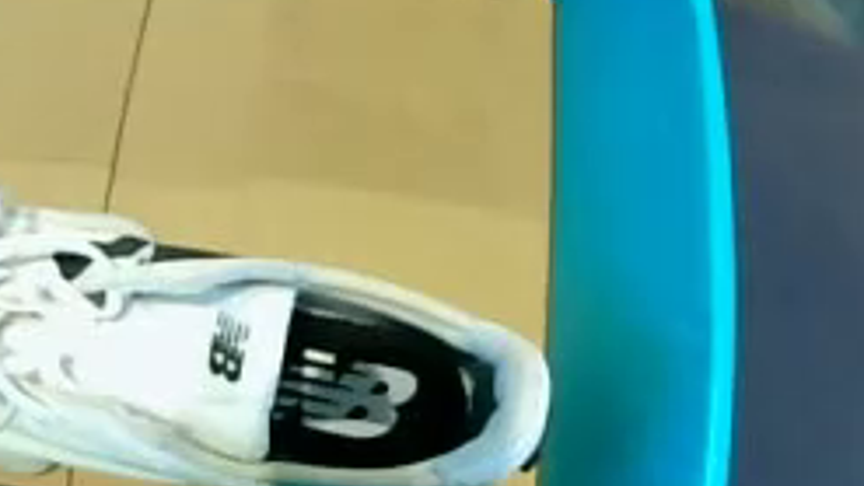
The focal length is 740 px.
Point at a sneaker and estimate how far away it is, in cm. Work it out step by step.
Pixel: (26, 337)
Edges: (151, 477), (208, 257)
Size in the image = √((208 - 151)² + (477 - 257)²) = 227 px
Actual size ≈ 6.9 cm
Distance = focal length × actual size / size in the image = 740 × 6.9 / 227 = 22.5 cm
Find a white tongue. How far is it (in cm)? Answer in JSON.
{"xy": [183, 361], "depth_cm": 21.8}
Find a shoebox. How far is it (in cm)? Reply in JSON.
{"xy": [330, 99], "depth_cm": 34.1}
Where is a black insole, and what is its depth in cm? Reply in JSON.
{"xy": [376, 396], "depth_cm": 27.4}
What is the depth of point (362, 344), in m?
0.27
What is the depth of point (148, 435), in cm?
21.2
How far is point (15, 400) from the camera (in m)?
0.22
